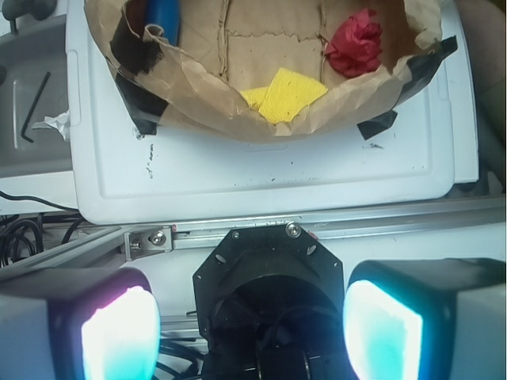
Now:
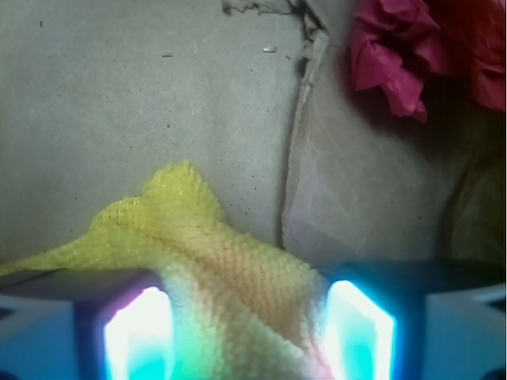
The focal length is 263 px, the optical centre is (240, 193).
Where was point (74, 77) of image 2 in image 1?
[262, 65]
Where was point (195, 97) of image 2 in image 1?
[293, 66]
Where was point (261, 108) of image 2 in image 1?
[312, 66]
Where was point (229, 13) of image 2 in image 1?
[300, 41]
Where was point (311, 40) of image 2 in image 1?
[324, 45]
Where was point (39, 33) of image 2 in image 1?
[252, 54]
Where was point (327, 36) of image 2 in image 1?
[328, 42]
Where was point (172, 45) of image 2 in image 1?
[286, 53]
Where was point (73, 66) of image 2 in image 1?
[262, 62]
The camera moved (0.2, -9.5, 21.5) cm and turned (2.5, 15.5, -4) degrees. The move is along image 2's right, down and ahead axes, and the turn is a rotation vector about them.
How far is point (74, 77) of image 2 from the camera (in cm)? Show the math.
In image 1: (262, 65)
Lens distortion: too large to triangulate
Depth ≈ 6.7 cm
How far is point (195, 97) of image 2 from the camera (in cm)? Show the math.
In image 1: (293, 66)
Lens distortion: small
Corrected for the turn = (293, 66) rotated by (-2.5, -15.5, 4) degrees = (229, 84)
Shift in x = 229 − 195 = 34 px
Pixels from centre = 229 − 240 = -11 px
Depth = (focal length × move right − pixels from centre × move ahead) ÷ shift = (263 × 0.2 − (-11) × 21.5) ÷ 34 = (52.6 − (-236.5)) ÷ 34 = 289.1 ÷ 34 = 8.5 cm
